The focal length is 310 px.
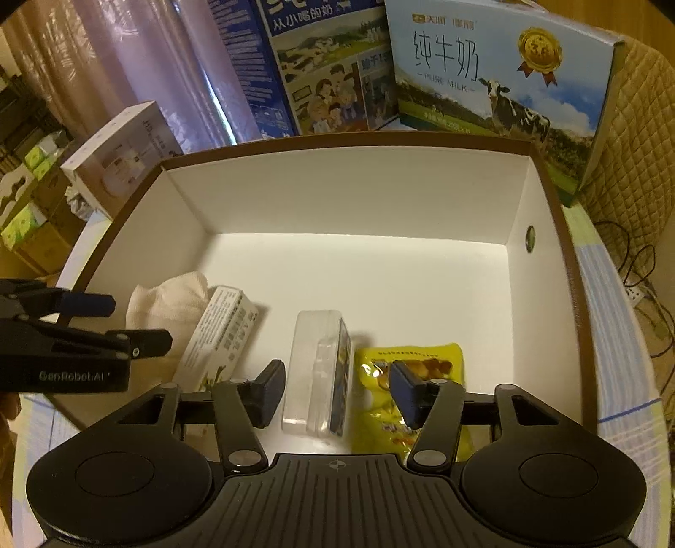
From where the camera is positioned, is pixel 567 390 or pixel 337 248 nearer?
pixel 567 390

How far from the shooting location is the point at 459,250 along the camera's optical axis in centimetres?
27.9

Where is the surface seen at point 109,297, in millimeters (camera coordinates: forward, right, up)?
(217, -193, -5)

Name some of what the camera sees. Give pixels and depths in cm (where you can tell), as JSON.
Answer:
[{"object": "small humidifier box", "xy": [122, 160], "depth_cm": 39.2}, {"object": "rolled white cloth", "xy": [168, 305], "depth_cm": 24.4}, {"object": "clear plastic case", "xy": [319, 371]}, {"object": "yellow snack packet", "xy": [411, 358]}, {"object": "small white carton", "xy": [222, 332], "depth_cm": 23.8}]

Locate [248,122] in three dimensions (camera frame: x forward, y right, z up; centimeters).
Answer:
(122.8, -40.0, 76.2)

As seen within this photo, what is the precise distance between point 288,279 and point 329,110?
215 millimetres

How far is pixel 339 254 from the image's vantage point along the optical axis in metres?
0.304

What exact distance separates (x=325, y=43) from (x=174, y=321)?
328 millimetres

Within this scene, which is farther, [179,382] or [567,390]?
[179,382]

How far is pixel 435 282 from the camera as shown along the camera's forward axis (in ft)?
0.878

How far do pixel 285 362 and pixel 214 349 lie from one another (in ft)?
0.195

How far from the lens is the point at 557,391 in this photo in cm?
12.8

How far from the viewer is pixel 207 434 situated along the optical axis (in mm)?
207

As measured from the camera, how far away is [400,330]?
251 mm

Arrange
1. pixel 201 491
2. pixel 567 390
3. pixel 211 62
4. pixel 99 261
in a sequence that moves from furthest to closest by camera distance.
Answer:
pixel 211 62 > pixel 99 261 > pixel 567 390 > pixel 201 491

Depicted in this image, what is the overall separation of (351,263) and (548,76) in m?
0.276

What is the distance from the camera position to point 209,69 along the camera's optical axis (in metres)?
0.979

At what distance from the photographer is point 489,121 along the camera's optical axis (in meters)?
0.297
